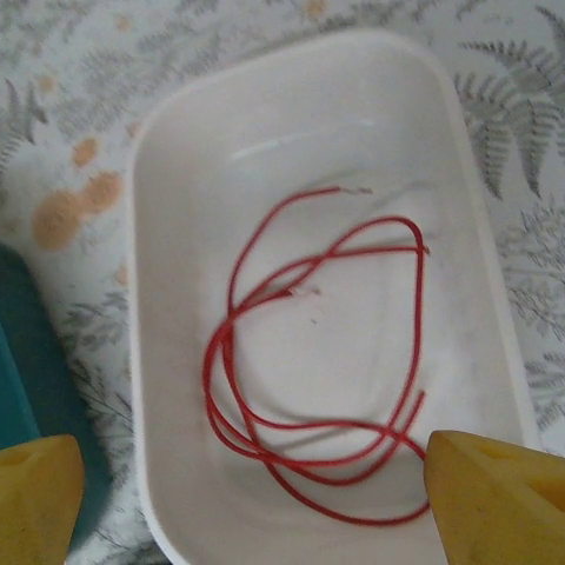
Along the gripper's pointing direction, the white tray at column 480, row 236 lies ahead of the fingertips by 9.9 centimetres.
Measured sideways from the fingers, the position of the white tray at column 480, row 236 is 9.0 centimetres right.
